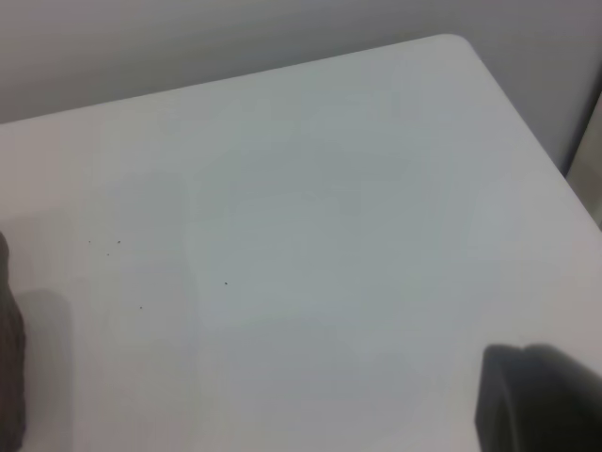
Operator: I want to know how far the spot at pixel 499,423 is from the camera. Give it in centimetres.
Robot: Its depth is about 11.0 cm.
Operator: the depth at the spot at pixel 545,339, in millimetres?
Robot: Maybe 385 mm.
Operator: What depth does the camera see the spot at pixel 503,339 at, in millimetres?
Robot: I'd say 388 mm.
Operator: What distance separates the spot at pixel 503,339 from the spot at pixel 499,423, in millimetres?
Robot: Roughly 298 mm.
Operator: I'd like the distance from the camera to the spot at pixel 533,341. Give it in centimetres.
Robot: The depth is 38.3 cm.
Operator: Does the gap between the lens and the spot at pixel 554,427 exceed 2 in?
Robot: Yep.
